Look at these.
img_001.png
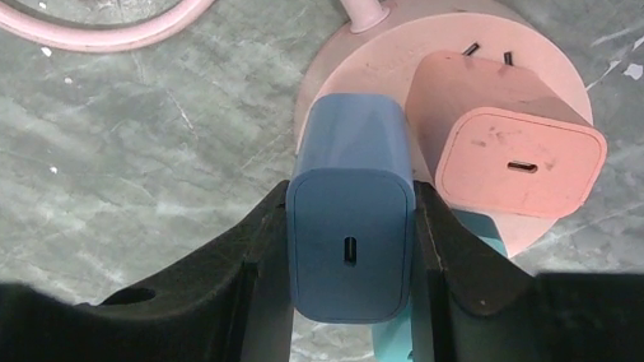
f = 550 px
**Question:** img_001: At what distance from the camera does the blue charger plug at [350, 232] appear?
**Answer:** Close to 12.0 cm.

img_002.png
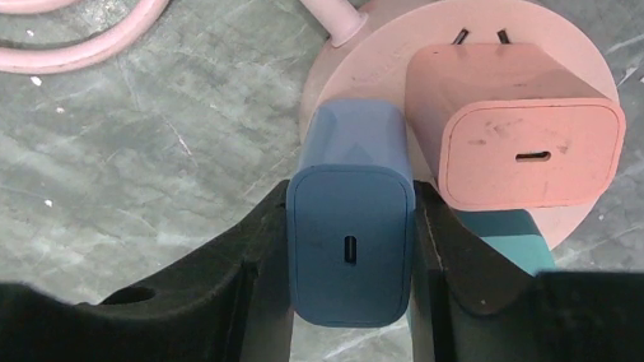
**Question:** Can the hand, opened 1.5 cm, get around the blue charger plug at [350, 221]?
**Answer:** no

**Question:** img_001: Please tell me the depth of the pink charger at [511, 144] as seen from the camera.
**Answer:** Depth: 13.7 cm.

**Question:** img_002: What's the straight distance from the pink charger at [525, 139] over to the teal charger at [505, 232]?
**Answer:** It comes to 2.9 cm.

